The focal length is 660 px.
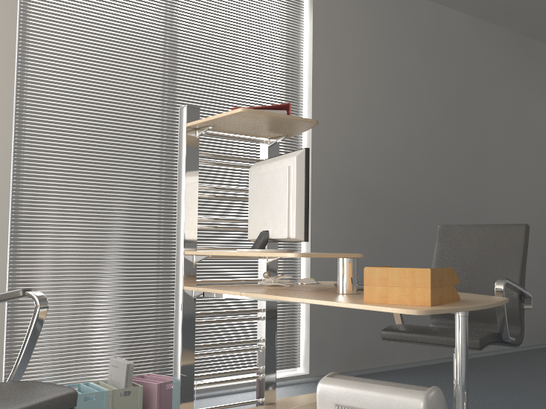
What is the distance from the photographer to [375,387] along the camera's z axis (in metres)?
2.28

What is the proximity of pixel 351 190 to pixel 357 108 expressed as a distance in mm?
624

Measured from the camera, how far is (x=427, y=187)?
5.36 m

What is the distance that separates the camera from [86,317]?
368 centimetres

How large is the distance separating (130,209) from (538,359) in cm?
371

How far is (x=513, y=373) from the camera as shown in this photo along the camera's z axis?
4858mm

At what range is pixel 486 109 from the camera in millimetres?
5880

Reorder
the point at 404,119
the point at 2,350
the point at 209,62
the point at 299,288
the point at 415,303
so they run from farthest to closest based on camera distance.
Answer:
the point at 404,119 > the point at 209,62 > the point at 2,350 > the point at 299,288 > the point at 415,303

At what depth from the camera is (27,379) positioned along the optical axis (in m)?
3.48

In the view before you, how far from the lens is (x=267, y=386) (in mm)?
3261

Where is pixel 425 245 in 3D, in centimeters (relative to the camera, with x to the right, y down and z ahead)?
(123, 33, 531)

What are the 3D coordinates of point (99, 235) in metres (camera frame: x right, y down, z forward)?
(-0.98, 0.17, 3.75)

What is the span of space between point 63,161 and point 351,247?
2.14 m

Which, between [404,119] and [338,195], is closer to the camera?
[338,195]

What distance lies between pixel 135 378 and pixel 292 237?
154cm

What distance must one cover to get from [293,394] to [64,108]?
218cm

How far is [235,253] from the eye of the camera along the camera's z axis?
8.72 feet

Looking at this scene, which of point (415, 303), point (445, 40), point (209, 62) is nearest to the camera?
point (415, 303)

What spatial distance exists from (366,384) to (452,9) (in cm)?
425

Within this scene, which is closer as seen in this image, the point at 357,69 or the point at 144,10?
the point at 144,10

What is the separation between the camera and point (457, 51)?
18.6 ft

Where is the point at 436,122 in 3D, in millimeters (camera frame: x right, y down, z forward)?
(1363, -684, 5459)

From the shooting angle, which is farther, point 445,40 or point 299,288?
point 445,40
